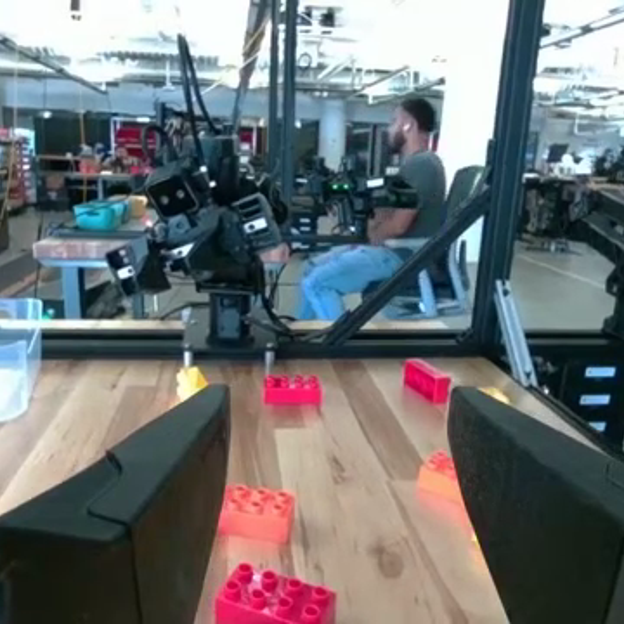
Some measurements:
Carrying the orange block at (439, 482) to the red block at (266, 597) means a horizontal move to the left in the frame.
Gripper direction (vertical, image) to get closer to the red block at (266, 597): down.
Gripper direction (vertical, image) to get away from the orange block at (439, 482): up.
